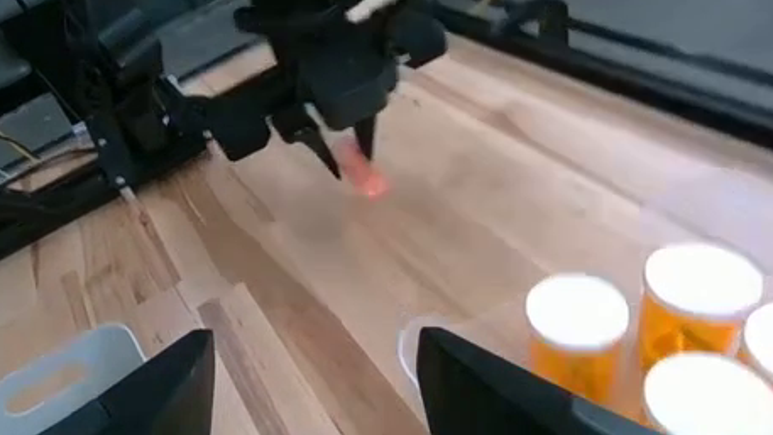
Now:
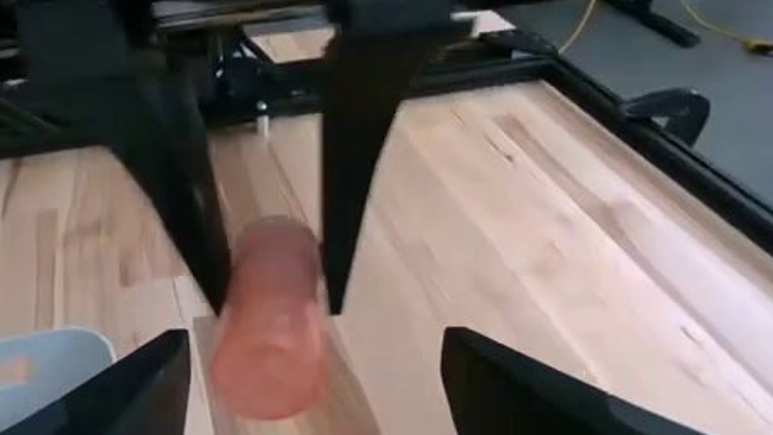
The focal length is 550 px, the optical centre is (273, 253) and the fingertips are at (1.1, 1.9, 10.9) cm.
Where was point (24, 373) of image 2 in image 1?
[79, 372]
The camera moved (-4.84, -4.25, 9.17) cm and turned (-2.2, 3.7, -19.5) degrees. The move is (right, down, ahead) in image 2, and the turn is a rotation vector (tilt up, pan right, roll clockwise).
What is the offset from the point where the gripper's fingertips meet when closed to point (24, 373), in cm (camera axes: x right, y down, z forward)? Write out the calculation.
Match in image 1: (79, 372)
Lens distortion: small
With the camera's turn undone = (79, 372) rotated by (2.2, -3.7, 19.5) degrees = (14, 274)
Disparity in y = 274 - 373 = -99 px
Pixels from centre = 274 - 253 = 21 px
Depth = (focal length × move down - pixels from centre × move ahead) / disparity = (550 × (-4.25) - 21 × 9.17) / (-99) = (-2337.5 - 192.57) / (-99) = -2530.07 / (-99) = 25.6 cm
Right of the camera = (x - centre x) × depth / focal length = (24 - 273) × 25.6 / 550 = -11.6 cm
Down from the camera = (y - centre y) × depth / focal length = (373 - 253) × 25.6 / 550 = 5.6 cm
From the fingertips = (right, down, depth) - fingertips = (-11.6, 5.6, 25.6) - (1.1, 1.9, 10.9) = (-12.7, 3.7, 14.7) cm
Would closing now pinch that exact spot? no
